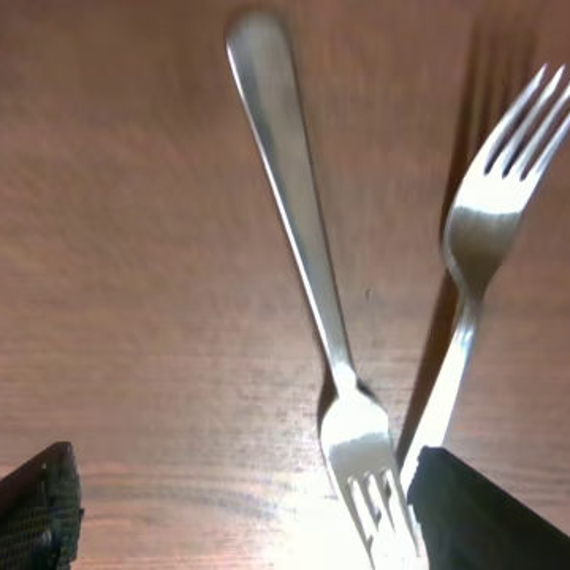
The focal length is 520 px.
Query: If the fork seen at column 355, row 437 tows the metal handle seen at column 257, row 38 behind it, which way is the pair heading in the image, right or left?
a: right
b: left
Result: a
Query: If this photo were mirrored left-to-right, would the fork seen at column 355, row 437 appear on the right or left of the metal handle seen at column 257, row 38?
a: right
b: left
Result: b
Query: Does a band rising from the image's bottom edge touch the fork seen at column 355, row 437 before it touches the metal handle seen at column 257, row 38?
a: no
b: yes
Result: b
